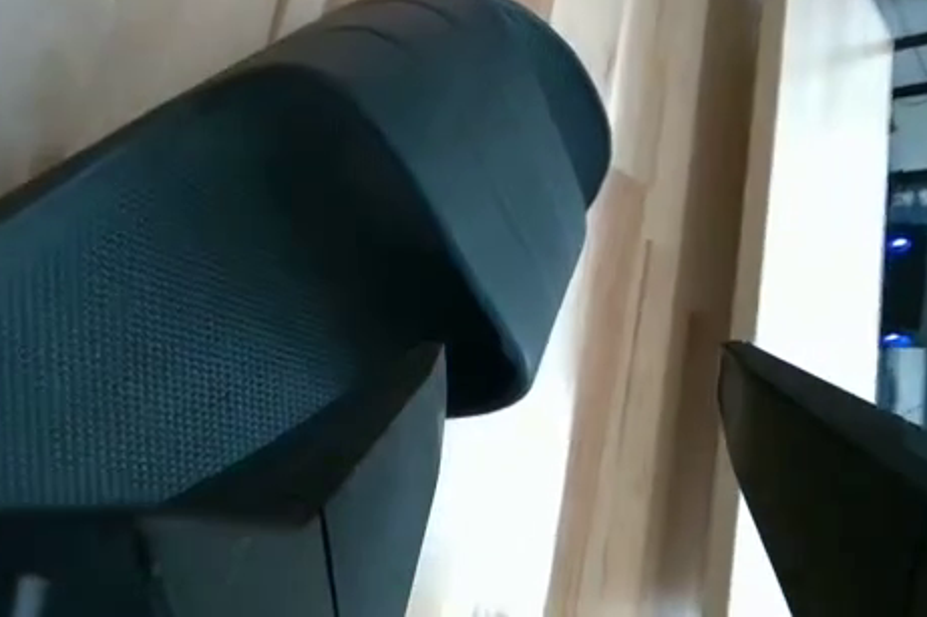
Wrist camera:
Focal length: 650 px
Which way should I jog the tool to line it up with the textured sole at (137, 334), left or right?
left
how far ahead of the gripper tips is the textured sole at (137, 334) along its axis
1.0 inches
